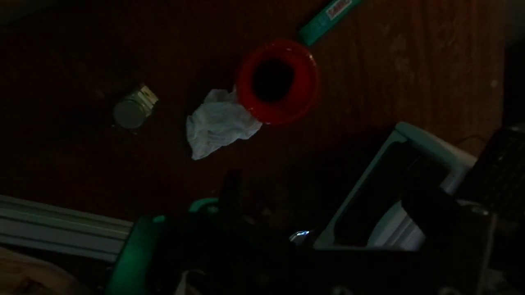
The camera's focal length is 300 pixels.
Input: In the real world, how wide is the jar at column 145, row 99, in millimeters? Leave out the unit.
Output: 45
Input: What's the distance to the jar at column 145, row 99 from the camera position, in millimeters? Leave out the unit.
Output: 475
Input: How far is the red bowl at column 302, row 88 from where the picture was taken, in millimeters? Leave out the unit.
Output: 550
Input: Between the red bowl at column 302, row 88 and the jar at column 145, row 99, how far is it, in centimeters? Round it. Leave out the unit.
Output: 27
